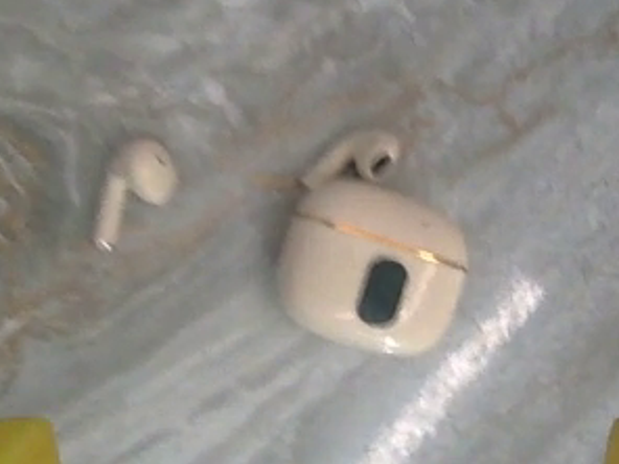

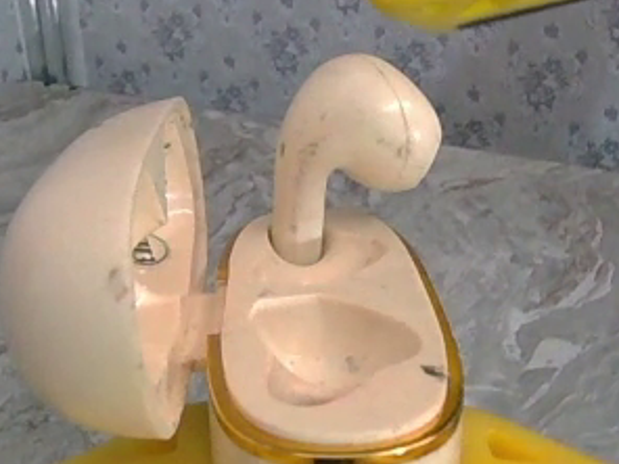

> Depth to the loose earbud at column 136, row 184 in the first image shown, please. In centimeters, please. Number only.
22.0
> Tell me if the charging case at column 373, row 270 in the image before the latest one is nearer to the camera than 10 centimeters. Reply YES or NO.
NO
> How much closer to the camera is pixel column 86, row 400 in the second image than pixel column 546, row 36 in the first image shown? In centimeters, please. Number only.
19.5
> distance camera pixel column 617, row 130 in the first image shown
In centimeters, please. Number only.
27.7
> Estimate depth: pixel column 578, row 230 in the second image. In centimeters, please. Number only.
54.6
